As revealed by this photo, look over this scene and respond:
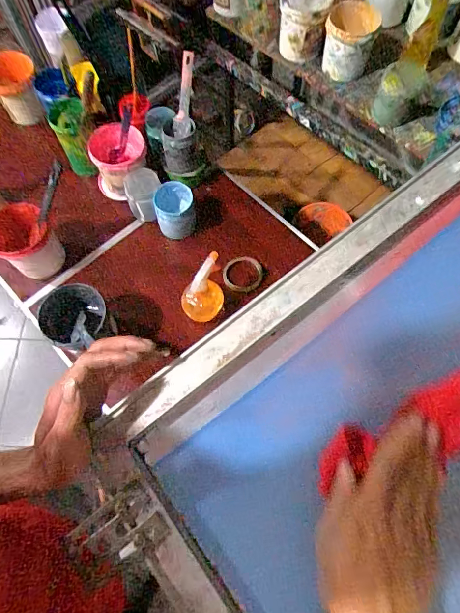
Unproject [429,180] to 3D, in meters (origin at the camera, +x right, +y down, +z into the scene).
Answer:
(0.215, -0.136, 0.417)

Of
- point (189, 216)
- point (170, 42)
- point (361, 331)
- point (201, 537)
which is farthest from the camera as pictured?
point (170, 42)

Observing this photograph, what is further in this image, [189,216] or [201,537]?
[189,216]

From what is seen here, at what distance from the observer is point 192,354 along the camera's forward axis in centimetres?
37.4

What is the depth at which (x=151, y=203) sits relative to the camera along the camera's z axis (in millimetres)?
865

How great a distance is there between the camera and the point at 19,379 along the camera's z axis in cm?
161.1

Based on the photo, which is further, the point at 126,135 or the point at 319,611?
the point at 126,135

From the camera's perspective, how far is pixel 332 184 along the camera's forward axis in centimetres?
174.1

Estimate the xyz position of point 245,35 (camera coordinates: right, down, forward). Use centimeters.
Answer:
(4.4, -75.5, 107.5)

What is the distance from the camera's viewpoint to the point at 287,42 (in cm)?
98.8

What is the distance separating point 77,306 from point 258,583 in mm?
616

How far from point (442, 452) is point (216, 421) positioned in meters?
0.207

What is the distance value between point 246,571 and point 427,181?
16.64 inches

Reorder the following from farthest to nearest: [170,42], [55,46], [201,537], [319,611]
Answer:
[170,42], [55,46], [201,537], [319,611]

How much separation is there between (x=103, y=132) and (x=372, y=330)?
0.774 m

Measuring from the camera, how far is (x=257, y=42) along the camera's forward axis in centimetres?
107.3

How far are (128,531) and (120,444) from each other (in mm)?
71

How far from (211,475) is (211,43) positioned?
3.973ft

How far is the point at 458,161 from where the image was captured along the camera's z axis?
1.384ft

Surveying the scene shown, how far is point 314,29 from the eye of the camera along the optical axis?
924 millimetres

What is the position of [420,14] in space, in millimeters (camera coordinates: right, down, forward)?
(490, -751, 993)

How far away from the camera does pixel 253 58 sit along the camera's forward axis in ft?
3.786
